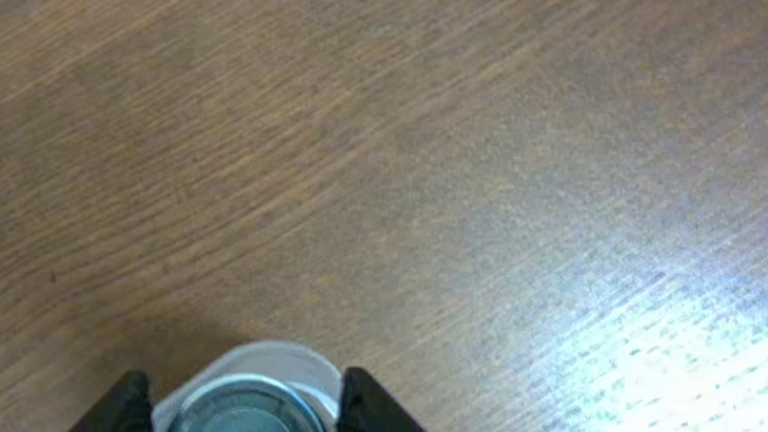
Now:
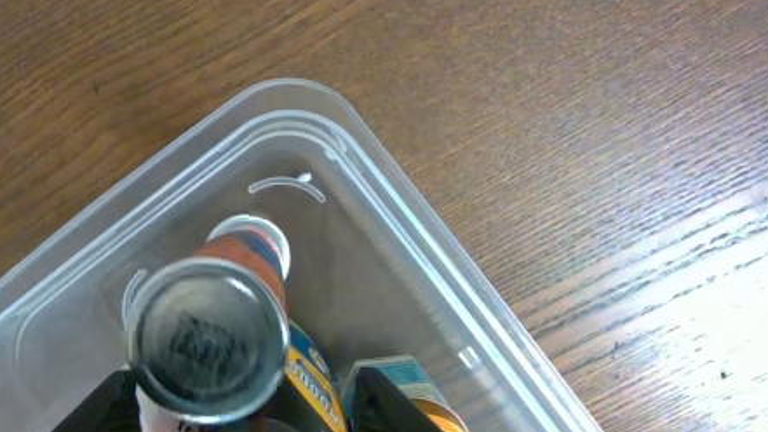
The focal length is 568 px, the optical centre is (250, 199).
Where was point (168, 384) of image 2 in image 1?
moved
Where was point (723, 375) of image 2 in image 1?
out of view
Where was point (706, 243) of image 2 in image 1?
[670, 431]
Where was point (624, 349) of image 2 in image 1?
out of view
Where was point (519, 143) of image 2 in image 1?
[485, 334]
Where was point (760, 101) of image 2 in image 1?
[699, 291]
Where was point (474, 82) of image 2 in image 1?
[438, 273]
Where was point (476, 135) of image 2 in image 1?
[442, 325]
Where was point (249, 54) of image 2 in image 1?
[215, 245]
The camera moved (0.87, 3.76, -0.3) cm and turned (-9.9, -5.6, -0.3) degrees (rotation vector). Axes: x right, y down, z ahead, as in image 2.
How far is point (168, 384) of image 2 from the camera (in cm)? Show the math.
In image 1: it moved, so can't triangulate
Estimated depth ≈ 8.9 cm
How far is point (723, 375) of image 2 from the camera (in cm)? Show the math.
In image 1: out of view, so can't triangulate
Estimated depth ≈ 22.3 cm
